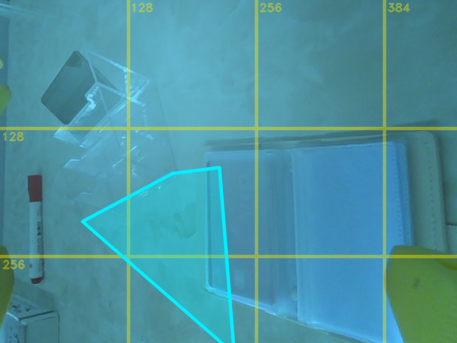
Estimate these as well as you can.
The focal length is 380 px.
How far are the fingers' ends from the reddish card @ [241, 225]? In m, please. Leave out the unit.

0.157

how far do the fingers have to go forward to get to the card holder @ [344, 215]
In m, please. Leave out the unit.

0.084

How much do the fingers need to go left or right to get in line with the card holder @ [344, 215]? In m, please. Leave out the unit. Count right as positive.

0.074

